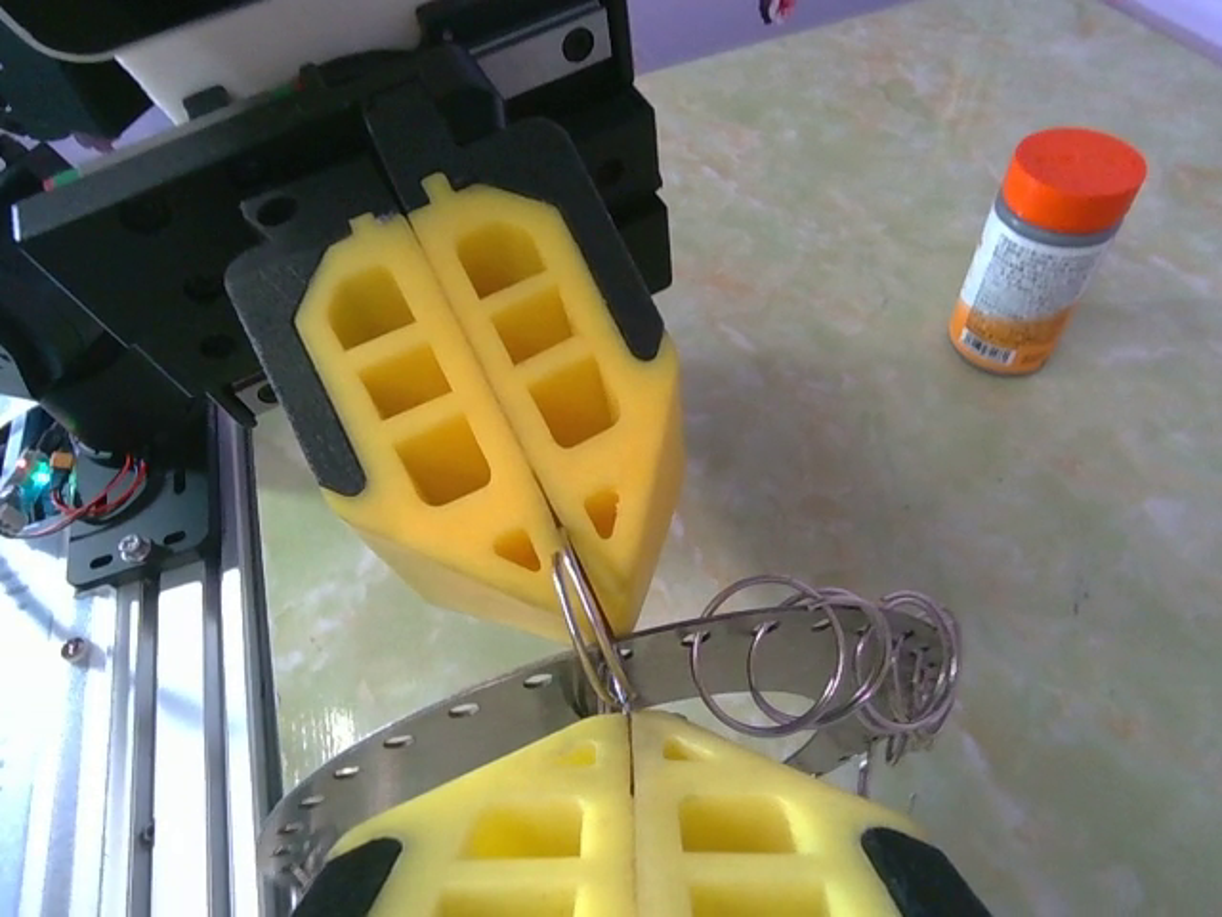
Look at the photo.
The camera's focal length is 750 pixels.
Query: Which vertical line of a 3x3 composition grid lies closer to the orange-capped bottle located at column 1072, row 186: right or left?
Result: right
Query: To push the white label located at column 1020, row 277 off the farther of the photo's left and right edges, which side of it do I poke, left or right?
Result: right
